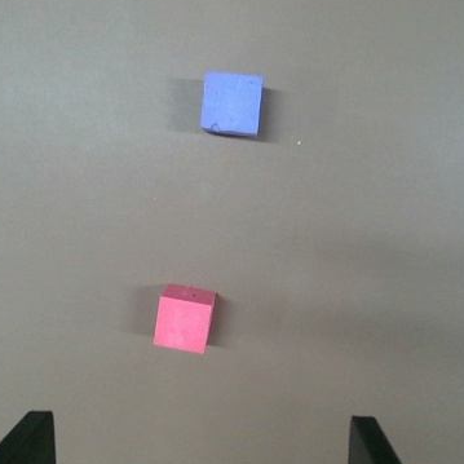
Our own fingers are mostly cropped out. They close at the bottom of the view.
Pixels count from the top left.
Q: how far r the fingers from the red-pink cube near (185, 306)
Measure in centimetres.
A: 40.5 cm.
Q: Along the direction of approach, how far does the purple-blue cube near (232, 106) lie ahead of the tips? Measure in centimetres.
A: 38.1 cm.
